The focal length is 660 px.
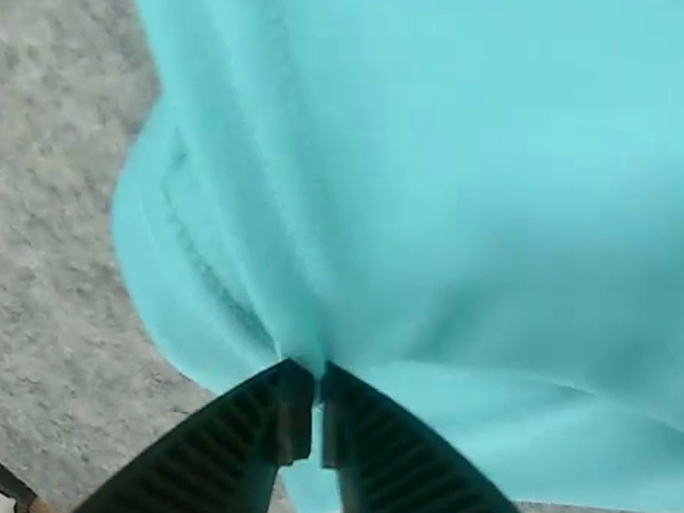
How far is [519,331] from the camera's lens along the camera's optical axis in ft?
0.39

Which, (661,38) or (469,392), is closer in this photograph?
(661,38)

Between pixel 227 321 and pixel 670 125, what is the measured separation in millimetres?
85

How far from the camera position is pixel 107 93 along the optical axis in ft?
0.38

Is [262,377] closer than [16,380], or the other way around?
[262,377]

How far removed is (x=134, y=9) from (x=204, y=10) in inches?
0.65

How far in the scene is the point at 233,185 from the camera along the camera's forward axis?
0.367 ft

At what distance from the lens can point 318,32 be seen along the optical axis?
9.7cm

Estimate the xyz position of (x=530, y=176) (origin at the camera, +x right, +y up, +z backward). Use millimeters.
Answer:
(29, 12, -102)

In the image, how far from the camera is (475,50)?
94mm

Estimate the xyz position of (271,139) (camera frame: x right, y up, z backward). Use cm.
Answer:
(-1.1, 1.9, -10.7)

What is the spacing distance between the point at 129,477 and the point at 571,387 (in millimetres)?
80

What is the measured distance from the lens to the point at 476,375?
127 mm

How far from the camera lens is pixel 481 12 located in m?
0.09

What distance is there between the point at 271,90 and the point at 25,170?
0.06 m

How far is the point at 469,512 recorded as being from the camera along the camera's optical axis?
90mm

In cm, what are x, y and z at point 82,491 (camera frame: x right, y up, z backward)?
(-7.9, -7.2, -20.2)

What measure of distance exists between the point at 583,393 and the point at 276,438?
0.192 ft

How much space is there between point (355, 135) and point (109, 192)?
0.174 ft

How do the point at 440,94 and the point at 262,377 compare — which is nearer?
the point at 440,94

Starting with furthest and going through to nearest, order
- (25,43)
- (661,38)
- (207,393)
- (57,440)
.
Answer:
(57,440) → (207,393) → (25,43) → (661,38)

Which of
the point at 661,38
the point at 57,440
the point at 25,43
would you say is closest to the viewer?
the point at 661,38

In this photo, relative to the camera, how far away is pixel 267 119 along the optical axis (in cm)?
10.5
